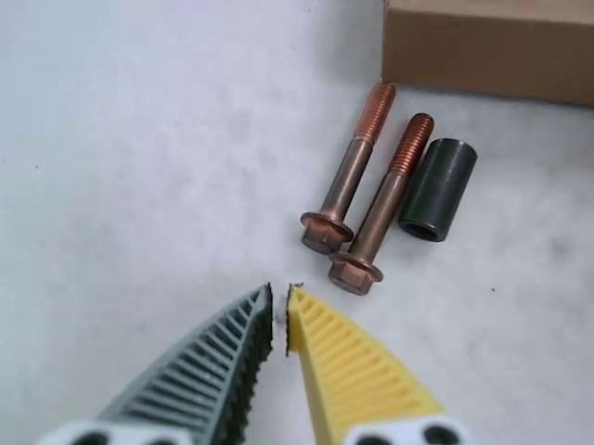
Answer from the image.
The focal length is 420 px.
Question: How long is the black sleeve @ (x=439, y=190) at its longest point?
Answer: 4 centimeters

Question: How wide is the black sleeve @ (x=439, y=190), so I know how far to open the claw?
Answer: 2 centimeters

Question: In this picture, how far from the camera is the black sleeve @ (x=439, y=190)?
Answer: 14 centimeters

